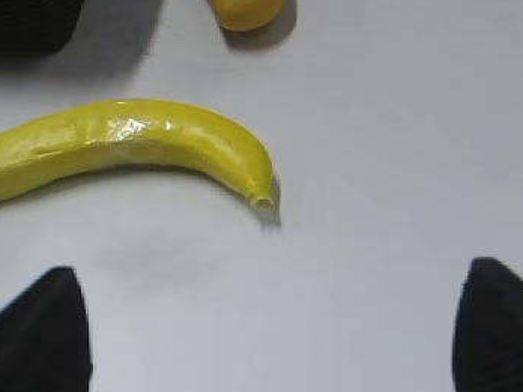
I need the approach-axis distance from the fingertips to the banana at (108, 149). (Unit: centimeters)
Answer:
28.9
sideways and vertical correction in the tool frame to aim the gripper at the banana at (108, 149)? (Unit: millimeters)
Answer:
90 left, 89 down
